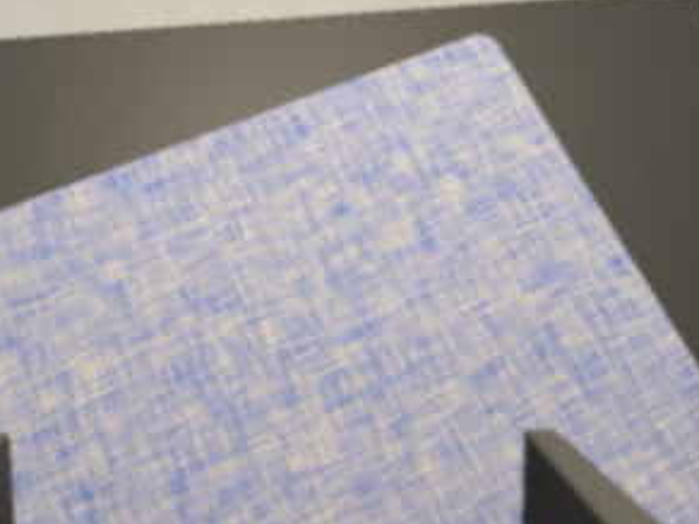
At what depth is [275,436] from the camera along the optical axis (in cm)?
32.2

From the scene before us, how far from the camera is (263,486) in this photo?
1.032 ft

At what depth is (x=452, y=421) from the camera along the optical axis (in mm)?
334

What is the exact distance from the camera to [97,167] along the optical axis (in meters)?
0.35

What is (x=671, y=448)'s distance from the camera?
344 millimetres

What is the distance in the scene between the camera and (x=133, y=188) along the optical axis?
34.8 centimetres

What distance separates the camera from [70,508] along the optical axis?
30.1 cm

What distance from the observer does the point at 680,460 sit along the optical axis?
0.34m

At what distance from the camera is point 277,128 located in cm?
36.8
